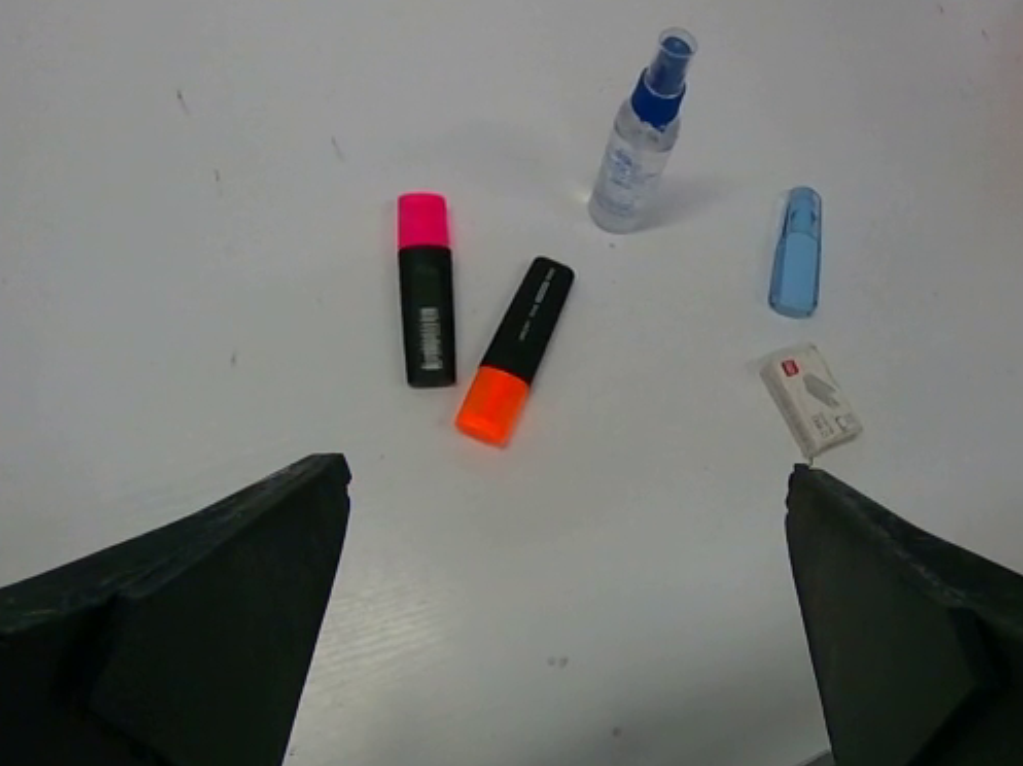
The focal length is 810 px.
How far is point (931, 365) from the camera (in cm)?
46.2
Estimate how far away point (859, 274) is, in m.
0.475
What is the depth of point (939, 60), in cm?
55.4
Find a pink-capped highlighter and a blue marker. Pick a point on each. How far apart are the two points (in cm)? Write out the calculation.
Pink-capped highlighter: at (422, 211), depth ≈ 41.9 cm
Blue marker: at (793, 289), depth ≈ 44.9 cm
Offset in the image plane ≈ 20.3 cm
Depth offset = 44.9 − 41.9 = 3.0 cm
Distance = √(offset in the image plane² + depth offset²) = √(20.3² + 3.0²) = 20.5 cm
